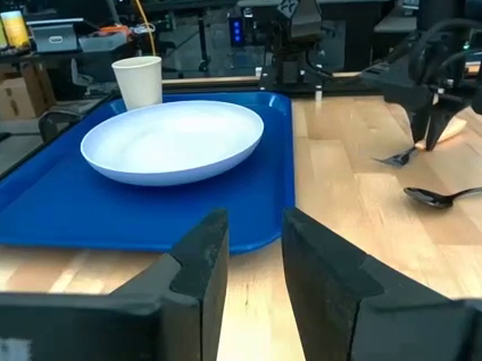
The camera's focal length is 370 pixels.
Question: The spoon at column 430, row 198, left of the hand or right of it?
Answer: Right

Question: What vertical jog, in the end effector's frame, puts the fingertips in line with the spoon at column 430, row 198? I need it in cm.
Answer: Down by 10.8 centimeters

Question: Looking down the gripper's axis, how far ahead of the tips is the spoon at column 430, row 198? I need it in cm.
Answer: 24.0 centimeters

